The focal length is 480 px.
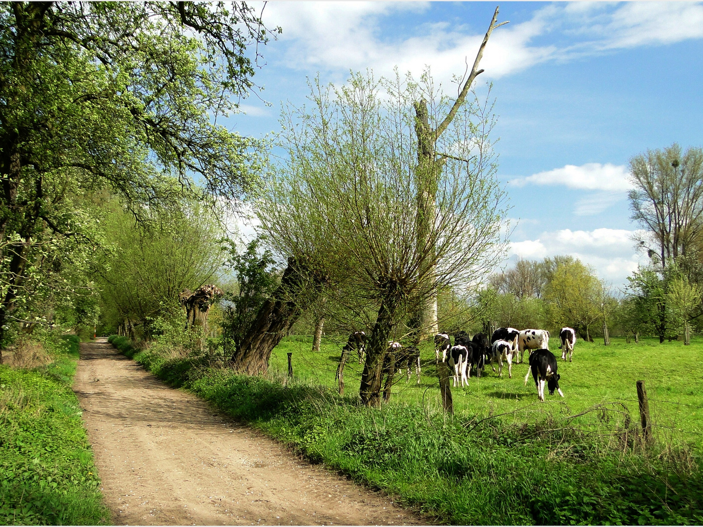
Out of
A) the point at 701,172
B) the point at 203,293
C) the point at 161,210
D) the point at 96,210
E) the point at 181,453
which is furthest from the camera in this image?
the point at 701,172

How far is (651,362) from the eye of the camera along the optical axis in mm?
20641

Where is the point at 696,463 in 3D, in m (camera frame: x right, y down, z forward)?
(3.73, 2.17, 5.36)

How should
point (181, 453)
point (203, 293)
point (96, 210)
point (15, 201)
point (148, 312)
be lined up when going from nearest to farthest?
point (181, 453) → point (15, 201) → point (96, 210) → point (203, 293) → point (148, 312)

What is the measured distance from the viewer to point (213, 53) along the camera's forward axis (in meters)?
7.69

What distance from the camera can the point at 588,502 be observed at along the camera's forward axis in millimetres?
4778

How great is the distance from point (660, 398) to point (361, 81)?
12.4 meters

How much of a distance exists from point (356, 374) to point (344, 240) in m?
2.92

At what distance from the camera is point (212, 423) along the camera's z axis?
10.2 m

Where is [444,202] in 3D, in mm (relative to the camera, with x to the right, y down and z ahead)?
(1530, -1001, 7960)

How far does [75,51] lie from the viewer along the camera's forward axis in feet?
31.9

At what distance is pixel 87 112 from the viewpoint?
8.90 m

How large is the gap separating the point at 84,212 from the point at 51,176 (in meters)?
2.04

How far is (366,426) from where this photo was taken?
7.78m

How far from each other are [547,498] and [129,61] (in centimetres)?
1022

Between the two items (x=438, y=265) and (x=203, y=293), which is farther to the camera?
(x=203, y=293)

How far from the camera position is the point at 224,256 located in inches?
1038

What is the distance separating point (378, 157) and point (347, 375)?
4145 millimetres

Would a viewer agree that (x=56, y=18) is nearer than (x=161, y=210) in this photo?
Yes

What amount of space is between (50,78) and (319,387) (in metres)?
7.74

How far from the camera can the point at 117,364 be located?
2403 centimetres

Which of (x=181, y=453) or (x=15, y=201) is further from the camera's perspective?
(x=15, y=201)

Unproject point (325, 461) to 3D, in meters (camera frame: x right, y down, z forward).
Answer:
(-0.39, 3.00, 7.24)
